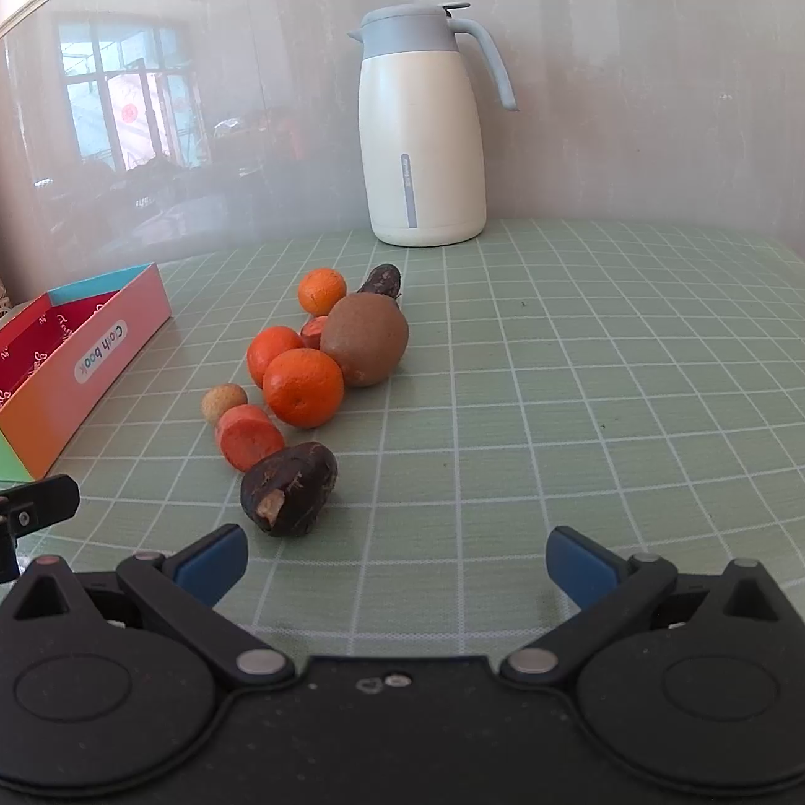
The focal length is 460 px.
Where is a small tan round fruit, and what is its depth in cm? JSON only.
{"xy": [221, 398], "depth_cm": 24.4}
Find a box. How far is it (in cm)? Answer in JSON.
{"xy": [8, 409], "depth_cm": 20.9}
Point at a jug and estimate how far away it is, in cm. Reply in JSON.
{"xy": [417, 113], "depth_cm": 37.2}
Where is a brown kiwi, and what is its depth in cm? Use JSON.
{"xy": [366, 334], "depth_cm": 25.1}
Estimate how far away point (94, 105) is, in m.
0.452
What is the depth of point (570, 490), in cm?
19.4
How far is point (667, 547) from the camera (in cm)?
16.0
